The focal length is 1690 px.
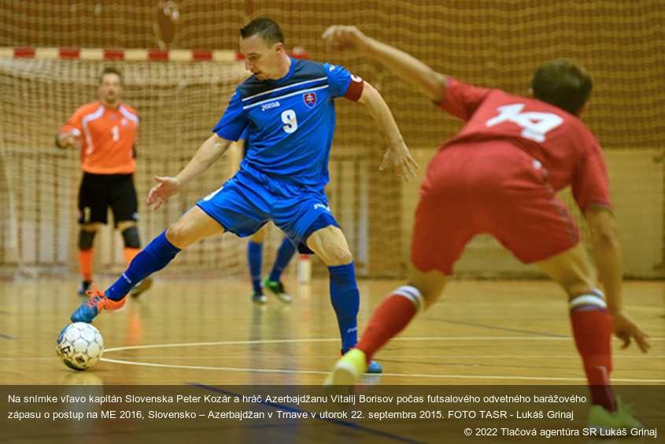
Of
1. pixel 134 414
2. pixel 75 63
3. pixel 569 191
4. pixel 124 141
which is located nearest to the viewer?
pixel 134 414

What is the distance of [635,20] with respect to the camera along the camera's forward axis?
2719cm

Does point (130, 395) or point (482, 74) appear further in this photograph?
point (482, 74)

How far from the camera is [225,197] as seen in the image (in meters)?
8.32

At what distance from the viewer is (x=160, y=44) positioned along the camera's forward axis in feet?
86.8

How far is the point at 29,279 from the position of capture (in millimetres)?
23523

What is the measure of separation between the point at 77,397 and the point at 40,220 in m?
22.0

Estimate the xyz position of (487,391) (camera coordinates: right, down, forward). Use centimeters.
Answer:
(61, 67, 667)

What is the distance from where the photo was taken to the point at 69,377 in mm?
7227

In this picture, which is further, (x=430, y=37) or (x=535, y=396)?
(x=430, y=37)

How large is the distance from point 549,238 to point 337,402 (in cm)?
96

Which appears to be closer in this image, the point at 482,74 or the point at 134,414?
the point at 134,414

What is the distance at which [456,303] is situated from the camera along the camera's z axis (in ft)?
55.7

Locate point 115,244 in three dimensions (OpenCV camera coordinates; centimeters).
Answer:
(-360, 37, 2809)

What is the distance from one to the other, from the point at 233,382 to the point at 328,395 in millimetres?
1742

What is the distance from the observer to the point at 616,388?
22.5ft

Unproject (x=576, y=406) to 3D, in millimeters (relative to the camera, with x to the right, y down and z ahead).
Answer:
(876, 663, 6080)

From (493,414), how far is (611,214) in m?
0.90

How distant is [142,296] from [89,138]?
2.39 m

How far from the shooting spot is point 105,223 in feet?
55.1

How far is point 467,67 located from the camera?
27.7m

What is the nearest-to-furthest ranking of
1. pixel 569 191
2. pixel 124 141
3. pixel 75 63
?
pixel 124 141, pixel 75 63, pixel 569 191

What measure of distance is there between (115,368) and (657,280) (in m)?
20.1
